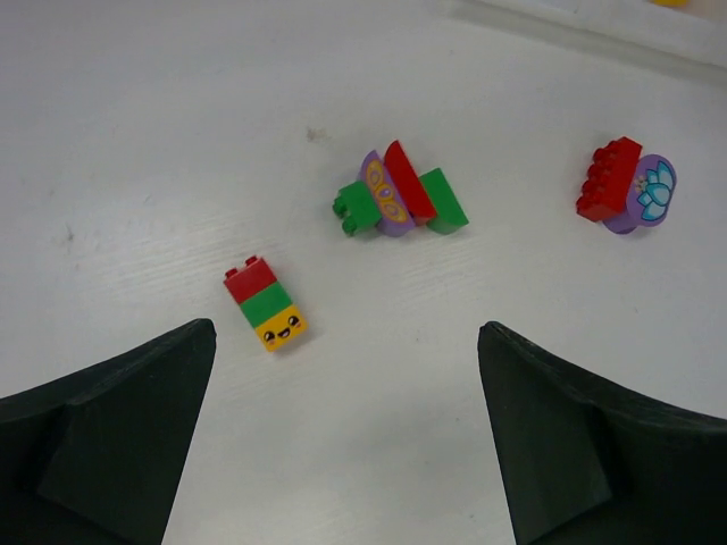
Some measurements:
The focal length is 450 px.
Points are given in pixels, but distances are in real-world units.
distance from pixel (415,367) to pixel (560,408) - 25.6 cm.
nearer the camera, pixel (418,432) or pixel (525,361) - Pixel (525,361).
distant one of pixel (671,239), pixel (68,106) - Pixel (671,239).
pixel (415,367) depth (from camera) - 33.9 cm.
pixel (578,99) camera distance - 38.7 cm.
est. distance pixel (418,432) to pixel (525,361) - 24.8 cm.
